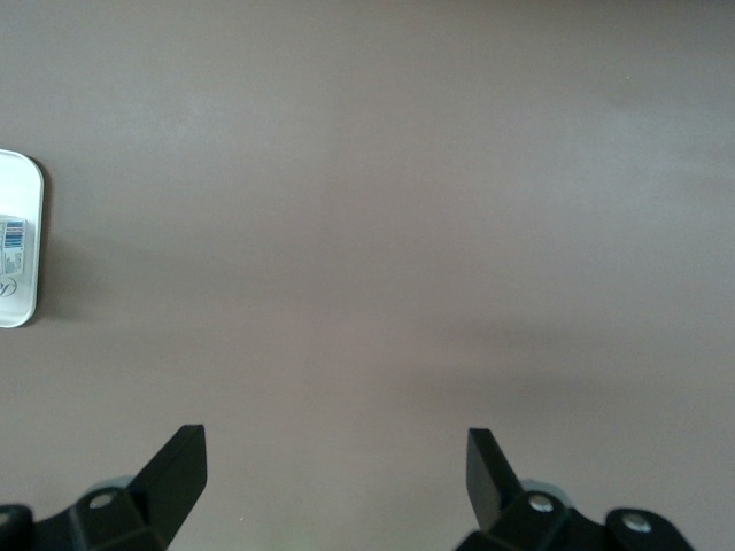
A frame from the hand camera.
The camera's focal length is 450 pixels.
Quick one: depth of the point at (496, 239)? Tell me briefly. -> The point at (496, 239) is at a depth of 572 mm.
Which one is more distant from the lens: the point at (86, 530) or the point at (525, 341)? Use a full sentence. -> From the camera's viewpoint, the farther of the point at (86, 530) and the point at (525, 341) is the point at (525, 341).
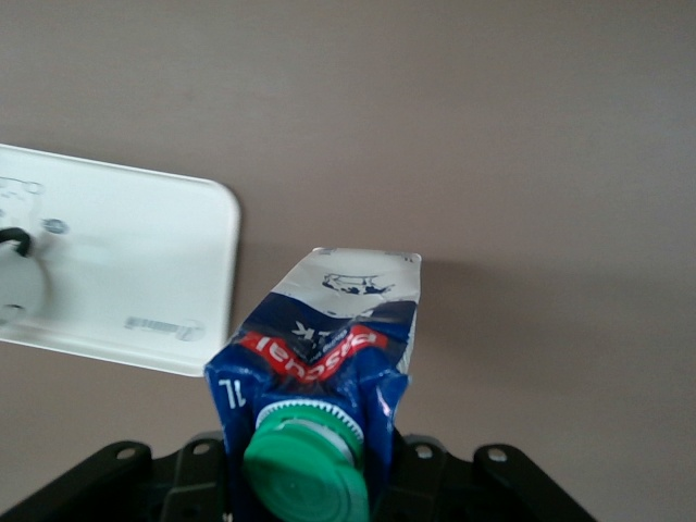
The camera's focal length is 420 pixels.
Quick one: depth of the point at (172, 256)? Tell me briefly. -> The point at (172, 256) is at a depth of 454 mm.
Which one is more distant from the lens: the point at (197, 451) or the point at (581, 307)? Use a full sentence. -> From the camera's viewpoint, the farther of the point at (197, 451) and the point at (581, 307) is the point at (581, 307).
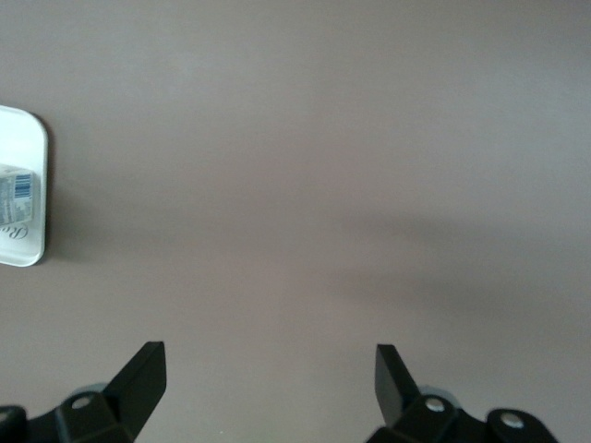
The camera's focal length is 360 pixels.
Quick one: depth of the point at (512, 242)? Tell me briefly. -> The point at (512, 242) is at a depth of 485 mm.
Which one is more distant from the lens: the point at (552, 72) or the point at (534, 413)? Use a full sentence. -> From the camera's viewpoint, the farther of the point at (552, 72) and the point at (534, 413) is the point at (534, 413).
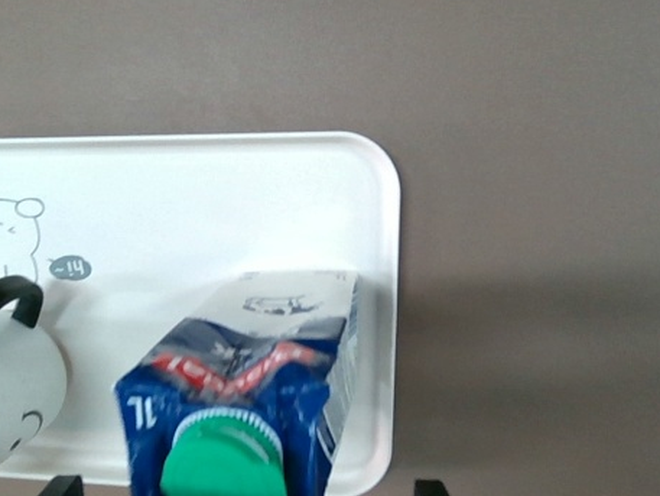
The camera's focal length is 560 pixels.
Quick one: depth of the point at (624, 112)? Tell me briefly. -> The point at (624, 112) is at a depth of 317 mm.
